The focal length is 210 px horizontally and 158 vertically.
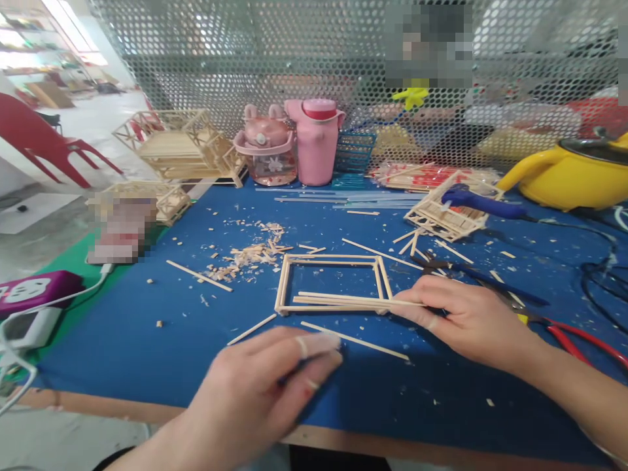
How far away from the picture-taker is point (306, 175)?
1.492 feet

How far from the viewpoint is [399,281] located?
29.2cm

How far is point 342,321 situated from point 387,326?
0.054 metres

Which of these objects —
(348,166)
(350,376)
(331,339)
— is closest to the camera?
(331,339)

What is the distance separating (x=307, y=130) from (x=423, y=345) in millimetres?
451

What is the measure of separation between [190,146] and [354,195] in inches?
14.87

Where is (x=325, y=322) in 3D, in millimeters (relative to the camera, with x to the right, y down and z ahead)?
(13, 138, 250)

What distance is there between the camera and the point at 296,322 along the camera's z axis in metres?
0.249

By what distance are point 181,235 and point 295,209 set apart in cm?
21.6

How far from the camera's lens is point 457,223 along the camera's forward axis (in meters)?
0.341

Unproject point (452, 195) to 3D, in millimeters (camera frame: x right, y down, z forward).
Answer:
(224, -85, 337)

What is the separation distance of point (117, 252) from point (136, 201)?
0.207 meters

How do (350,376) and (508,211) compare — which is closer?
(350,376)

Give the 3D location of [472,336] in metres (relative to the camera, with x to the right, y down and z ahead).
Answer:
(0.130, 0.110, 0.174)

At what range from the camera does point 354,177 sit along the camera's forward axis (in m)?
0.488

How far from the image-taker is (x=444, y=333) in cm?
18.8

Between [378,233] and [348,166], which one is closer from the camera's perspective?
[378,233]

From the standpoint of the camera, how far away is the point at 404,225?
1.265 ft

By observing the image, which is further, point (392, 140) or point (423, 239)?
point (392, 140)

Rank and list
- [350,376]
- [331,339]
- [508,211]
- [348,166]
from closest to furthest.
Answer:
[331,339] < [350,376] < [508,211] < [348,166]

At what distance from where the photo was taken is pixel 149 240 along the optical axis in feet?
1.167

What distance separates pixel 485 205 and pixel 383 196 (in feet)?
0.601

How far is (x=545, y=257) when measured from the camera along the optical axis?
33.8cm
